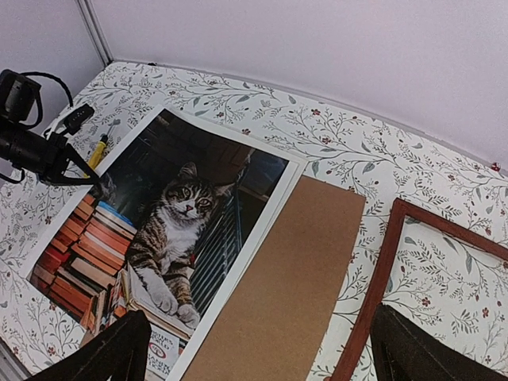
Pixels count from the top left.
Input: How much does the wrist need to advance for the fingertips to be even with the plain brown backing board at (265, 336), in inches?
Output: Approximately 5 in.
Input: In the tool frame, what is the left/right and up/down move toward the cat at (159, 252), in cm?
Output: Left: 14 cm, then down: 15 cm.
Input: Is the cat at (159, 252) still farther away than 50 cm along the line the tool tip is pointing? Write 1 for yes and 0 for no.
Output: 0
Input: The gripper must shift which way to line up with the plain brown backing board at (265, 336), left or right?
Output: Right.
